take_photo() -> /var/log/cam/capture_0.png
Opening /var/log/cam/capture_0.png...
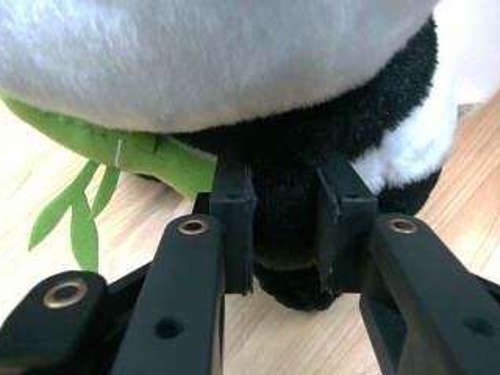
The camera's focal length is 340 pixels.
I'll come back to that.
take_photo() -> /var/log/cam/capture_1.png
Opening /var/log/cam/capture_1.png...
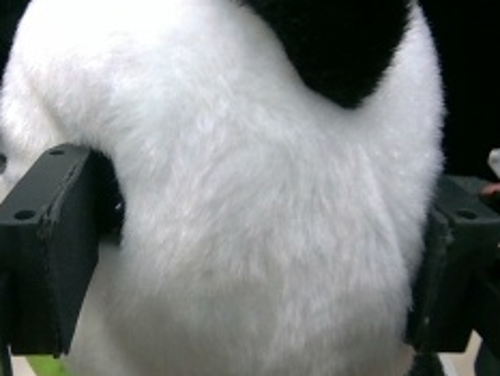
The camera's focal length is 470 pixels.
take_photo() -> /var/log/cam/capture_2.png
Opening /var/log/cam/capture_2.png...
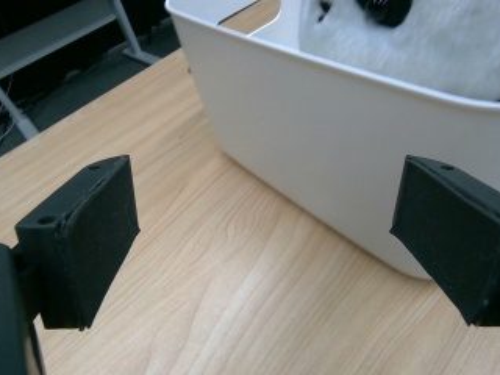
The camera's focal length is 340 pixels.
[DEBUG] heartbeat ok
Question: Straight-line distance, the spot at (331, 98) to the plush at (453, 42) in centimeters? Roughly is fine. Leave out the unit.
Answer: 6

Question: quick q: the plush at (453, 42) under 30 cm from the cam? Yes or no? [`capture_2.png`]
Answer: yes

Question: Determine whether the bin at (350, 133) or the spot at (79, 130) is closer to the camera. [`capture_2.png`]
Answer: bin at (350, 133)

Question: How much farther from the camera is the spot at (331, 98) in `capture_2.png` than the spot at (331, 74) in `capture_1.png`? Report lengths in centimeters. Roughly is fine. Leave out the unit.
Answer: 9

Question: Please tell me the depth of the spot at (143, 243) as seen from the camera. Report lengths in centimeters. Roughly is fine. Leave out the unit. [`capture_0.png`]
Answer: 18

